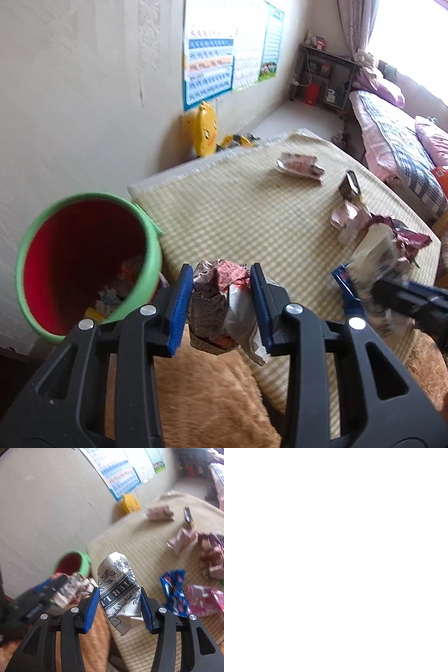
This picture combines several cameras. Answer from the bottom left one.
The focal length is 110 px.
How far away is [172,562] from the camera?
0.230 metres

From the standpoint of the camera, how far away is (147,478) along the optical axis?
0.836 m

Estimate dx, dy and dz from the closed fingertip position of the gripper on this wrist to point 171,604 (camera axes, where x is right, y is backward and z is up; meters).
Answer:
(0.100, -0.034, -0.040)

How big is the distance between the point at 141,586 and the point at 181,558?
12.3cm

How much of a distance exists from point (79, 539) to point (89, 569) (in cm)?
36.4

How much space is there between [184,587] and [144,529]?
0.235 meters

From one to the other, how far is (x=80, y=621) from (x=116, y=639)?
7.42 inches

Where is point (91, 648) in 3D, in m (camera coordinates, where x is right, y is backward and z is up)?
(-0.047, -0.162, -0.186)

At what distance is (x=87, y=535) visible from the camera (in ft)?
2.257

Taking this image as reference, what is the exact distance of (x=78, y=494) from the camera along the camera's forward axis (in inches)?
21.33

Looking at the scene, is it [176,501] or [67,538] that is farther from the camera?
[67,538]

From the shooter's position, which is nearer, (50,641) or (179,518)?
(50,641)

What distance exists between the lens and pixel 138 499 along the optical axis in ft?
2.838

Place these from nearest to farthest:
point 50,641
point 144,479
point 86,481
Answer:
1. point 50,641
2. point 86,481
3. point 144,479

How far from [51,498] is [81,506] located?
8.18 inches

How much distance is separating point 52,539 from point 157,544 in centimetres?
55.3

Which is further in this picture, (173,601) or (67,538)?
(67,538)

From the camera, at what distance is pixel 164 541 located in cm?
27.5

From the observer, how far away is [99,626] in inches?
8.41

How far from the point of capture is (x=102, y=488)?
2.038 feet

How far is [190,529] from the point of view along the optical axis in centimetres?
20.8

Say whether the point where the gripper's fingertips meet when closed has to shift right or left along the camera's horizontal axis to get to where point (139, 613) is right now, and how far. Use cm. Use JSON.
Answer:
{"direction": "right", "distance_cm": 1.9}

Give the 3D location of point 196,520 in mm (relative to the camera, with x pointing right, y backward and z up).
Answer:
(274, -247, 136)

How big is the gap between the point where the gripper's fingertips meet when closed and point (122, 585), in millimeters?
18

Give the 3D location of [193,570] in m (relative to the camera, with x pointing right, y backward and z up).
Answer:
(0.185, -0.190, -0.023)

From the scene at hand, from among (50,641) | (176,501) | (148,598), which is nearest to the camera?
(50,641)

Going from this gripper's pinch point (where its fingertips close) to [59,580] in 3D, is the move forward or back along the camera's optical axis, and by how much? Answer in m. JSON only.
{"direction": "forward", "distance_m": 0.035}
